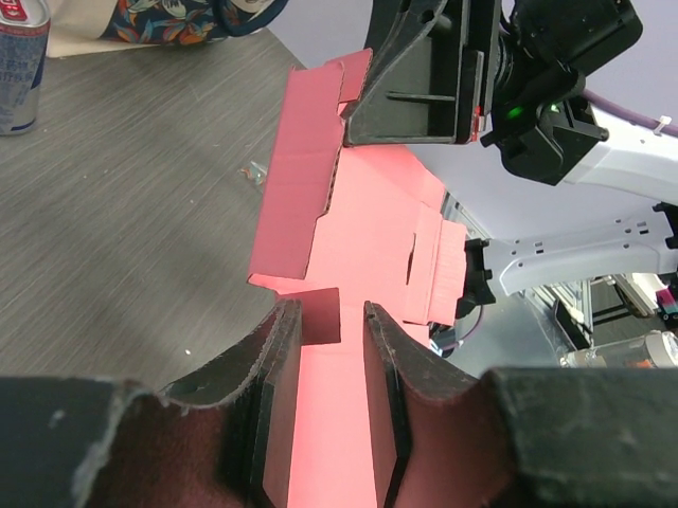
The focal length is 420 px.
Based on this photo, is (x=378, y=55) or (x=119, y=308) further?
(x=119, y=308)

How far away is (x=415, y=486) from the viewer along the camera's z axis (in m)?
0.064

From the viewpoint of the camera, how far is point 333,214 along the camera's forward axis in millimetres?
198

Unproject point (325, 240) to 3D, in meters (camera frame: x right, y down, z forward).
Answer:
(-0.007, -0.007, 0.196)

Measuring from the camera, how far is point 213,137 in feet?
1.742

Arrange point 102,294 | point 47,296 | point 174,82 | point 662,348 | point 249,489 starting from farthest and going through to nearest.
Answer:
1. point 662,348
2. point 174,82
3. point 102,294
4. point 47,296
5. point 249,489

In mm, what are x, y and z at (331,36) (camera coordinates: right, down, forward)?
(-15, -373, 702)

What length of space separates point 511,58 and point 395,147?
0.391 ft

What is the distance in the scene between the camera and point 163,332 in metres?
0.402

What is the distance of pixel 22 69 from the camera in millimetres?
322

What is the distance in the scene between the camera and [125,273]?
40.1 cm

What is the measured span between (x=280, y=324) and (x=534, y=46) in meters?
0.265

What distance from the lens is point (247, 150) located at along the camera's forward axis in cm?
55.8

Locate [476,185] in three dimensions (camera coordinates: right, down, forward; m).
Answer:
(0.269, -0.139, 0.821)

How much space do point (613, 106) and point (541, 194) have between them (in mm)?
469

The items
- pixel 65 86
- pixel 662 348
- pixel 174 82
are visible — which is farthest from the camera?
pixel 662 348

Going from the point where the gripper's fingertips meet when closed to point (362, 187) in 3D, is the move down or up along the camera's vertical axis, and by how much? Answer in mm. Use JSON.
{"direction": "up", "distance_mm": 53}

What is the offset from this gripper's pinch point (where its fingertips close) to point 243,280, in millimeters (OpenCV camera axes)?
(-108, 10, 329)

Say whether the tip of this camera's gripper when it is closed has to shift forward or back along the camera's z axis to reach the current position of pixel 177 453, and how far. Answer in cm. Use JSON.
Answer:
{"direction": "back", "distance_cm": 10.7}

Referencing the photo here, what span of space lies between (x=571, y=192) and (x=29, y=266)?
31.89 inches

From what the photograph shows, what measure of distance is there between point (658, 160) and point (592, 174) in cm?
5.0

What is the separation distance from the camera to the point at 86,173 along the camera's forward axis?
414 mm

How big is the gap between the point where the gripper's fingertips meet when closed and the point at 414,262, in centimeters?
13.0

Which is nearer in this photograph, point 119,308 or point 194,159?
point 119,308

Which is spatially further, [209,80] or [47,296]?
[209,80]

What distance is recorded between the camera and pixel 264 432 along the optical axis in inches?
2.81

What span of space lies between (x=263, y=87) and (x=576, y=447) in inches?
26.28
